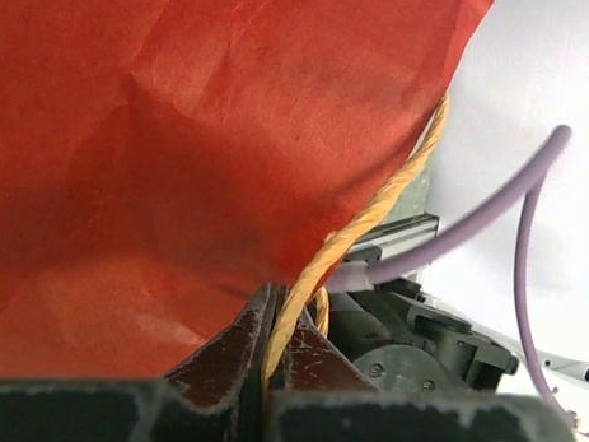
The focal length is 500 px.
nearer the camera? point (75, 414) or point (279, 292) Point (75, 414).
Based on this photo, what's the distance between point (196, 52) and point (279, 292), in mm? Around 76 mm.
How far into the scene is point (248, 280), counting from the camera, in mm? Around 167 mm.
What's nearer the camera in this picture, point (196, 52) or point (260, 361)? Point (260, 361).
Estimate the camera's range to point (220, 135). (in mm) Around 153 mm.
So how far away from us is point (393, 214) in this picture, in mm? Around 776 mm.
